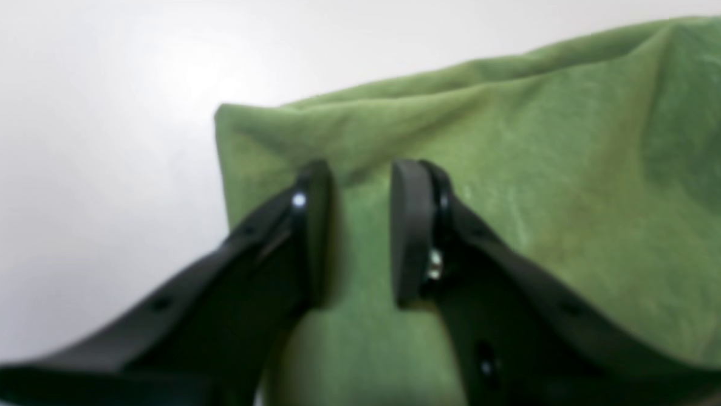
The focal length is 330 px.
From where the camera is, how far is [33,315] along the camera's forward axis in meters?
0.13

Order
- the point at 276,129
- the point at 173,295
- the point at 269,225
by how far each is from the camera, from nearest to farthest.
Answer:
the point at 173,295 → the point at 269,225 → the point at 276,129

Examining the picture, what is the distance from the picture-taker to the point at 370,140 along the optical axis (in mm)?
126

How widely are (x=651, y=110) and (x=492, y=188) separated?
0.08 metres

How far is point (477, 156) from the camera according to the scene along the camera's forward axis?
5.24 inches

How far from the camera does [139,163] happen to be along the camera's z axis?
140 mm

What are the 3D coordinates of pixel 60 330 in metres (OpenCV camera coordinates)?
(-0.117, 0.050, 0.129)

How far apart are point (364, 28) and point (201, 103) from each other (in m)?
0.08

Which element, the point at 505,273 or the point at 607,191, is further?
the point at 607,191

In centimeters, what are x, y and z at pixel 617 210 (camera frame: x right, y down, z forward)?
(10.3, 0.3, 12.9)

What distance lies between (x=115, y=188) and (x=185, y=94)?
0.05 metres

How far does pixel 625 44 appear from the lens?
0.475 ft

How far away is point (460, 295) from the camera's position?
0.09 metres

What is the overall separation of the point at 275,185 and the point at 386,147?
4.5 centimetres

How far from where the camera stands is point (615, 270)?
12.2 centimetres

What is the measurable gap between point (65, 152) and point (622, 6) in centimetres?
28.1

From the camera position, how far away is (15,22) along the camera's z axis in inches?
5.58

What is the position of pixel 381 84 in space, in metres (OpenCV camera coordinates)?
(0.010, -0.054, 0.150)

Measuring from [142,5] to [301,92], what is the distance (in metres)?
0.08

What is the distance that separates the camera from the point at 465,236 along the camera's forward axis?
0.08 metres

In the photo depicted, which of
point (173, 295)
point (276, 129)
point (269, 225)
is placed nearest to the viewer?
point (173, 295)

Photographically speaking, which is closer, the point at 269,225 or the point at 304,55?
the point at 269,225

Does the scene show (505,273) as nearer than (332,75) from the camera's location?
Yes
